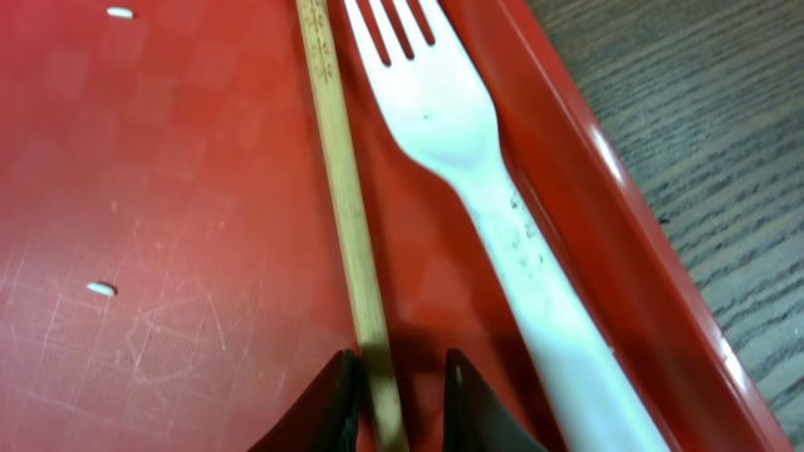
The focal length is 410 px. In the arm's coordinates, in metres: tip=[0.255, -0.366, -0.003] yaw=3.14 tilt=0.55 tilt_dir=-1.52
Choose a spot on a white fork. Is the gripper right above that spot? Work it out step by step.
White fork: pixel (434, 99)
Where the gripper would land: (398, 371)
Offset right in the picture ≈ 0.008 m
Offset up in the picture ≈ 0.065 m
Picture right, in the arm's axes = (cos(yaw), sin(yaw)) = (cos(3.14), sin(3.14)) = (-1.000, 0.002)
Picture up, in the arm's axes = (-sin(yaw), cos(yaw)) = (-0.002, -1.000)
Move = offset right × picture right + offset up × picture up = 0.008 × (-1.000, 0.002) + 0.065 × (-0.002, -1.000) = (-0.008, -0.065) m
Goal = tip + move = (0.255, -0.366) + (-0.008, -0.065) = (0.247, -0.431) m
Distance to move = √((-0.008)² + (-0.065)²) = 0.065 m
Lined up (within 0.02 m)? 0.065 ≥ 0.02, so no
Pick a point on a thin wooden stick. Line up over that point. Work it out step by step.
Thin wooden stick: pixel (314, 18)
Where the gripper would land: (398, 371)
Offset right in the picture ≈ -0.021 m
Offset up in the picture ≈ 0.087 m
Picture right, in the arm's axes = (cos(yaw), sin(yaw)) = (cos(3.14), sin(3.14)) = (-1.000, 0.002)
Picture up, in the arm's axes = (-sin(yaw), cos(yaw)) = (-0.002, -1.000)
Move = offset right × picture right + offset up × picture up = -0.021 × (-1.000, 0.002) + 0.087 × (-0.002, -1.000) = (0.021, -0.087) m
Goal = tip + move = (0.255, -0.366) + (0.021, -0.087) = (0.276, -0.453) m
Distance to move = √(0.021² + (-0.087)²) = 0.089 m
Already lined up (within 0.02 m)? 0.089 ≥ 0.02, so no
